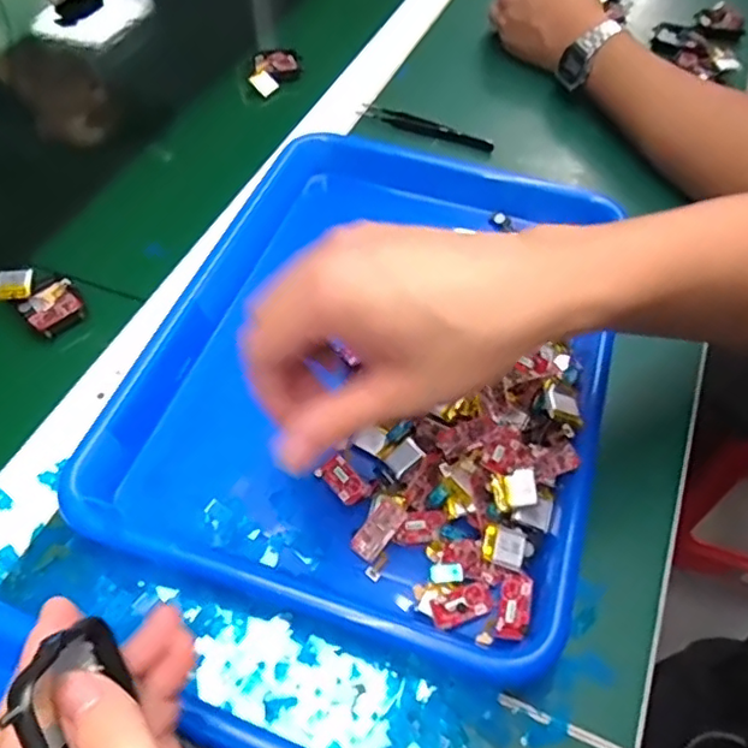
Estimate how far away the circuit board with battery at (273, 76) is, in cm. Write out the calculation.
Edges: (249, 75), (300, 75)
Actual size parallel to the image plane ≈ 4.5 cm
Apparent size = 300 − 249 = 51 px
Focal length ≈ 670 px
Distance from the camera = focal length × actual size ÷ apparent size = 670 × 4.5 ÷ 51 = 59.1 cm
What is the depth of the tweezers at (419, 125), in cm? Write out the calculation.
Edges: (364, 109), (493, 148)
Actual size parallel to the image plane ≈ 11.0 cm
Apparent size = √((493 − 364)² + (148 − 109)²) = 135 px
Distance from the camera = focal length × actual size ÷ apparent size = 670 × 11.0 ÷ 135 = 54.6 cm
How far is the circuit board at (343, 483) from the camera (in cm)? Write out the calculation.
Edges: (325, 462), (362, 500)
Actual size parallel to the image plane ≈ 2.8 cm
Apparent size = √((362 − 325)² + (500 − 462)²) = 53 px
Distance from the camera = focal length × actual size ÷ apparent size = 670 × 2.8 ÷ 53 = 35.4 cm
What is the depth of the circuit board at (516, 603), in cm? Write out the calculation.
Edges: (520, 573), (509, 641)
Actual size parallel to the image plane ≈ 3.2 cm
Apparent size = √((520 − 509)² + (641 − 573)²) = 69 px
Distance from the camera = focal length × actual size ÷ apparent size = 670 × 3.2 ÷ 69 = 31.1 cm
